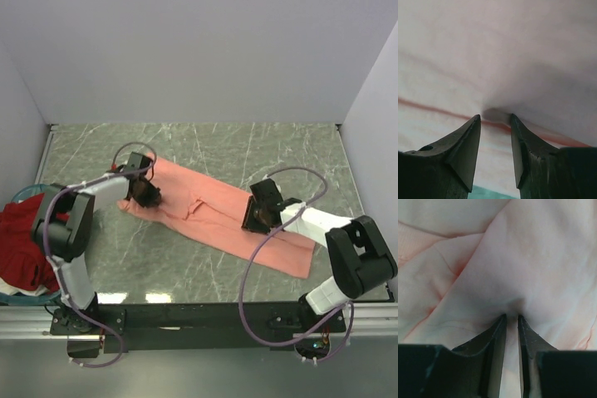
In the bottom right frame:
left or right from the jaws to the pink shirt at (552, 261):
right
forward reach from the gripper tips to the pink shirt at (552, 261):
3.0 cm
